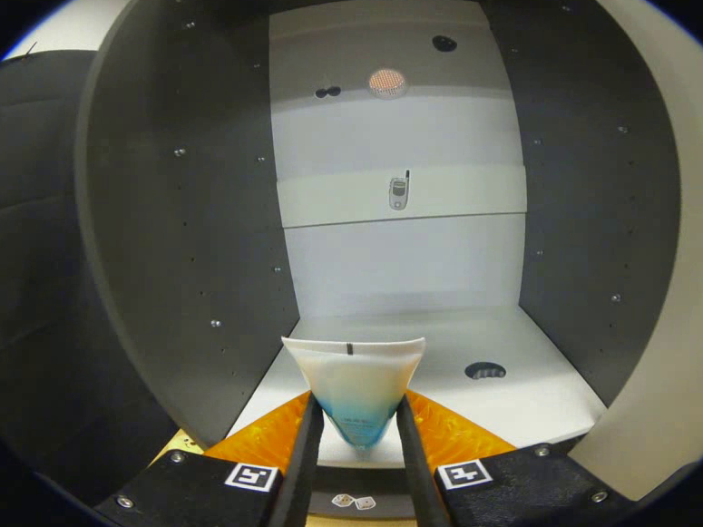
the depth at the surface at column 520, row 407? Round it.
21 cm
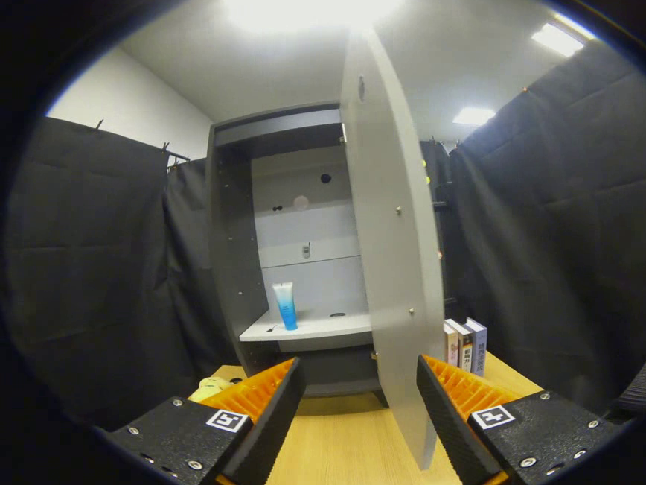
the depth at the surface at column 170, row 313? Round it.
97 cm
